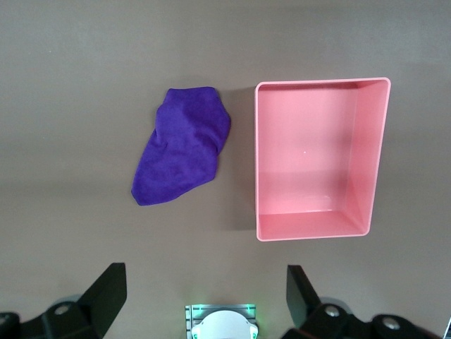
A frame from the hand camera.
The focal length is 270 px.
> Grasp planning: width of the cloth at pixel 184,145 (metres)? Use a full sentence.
The cloth at pixel 184,145 has a width of 0.155 m.
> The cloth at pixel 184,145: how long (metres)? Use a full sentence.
The longest measurement of the cloth at pixel 184,145 is around 0.281 m.
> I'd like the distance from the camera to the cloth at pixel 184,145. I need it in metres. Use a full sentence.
The cloth at pixel 184,145 has a depth from the camera of 0.598 m.
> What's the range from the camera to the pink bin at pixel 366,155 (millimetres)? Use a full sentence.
From the viewpoint of this photo, the pink bin at pixel 366,155 is 560 mm away.
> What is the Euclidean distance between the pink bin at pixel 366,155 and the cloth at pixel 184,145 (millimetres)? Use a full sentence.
The cloth at pixel 184,145 lies at a distance from the pink bin at pixel 366,155 of about 384 mm.
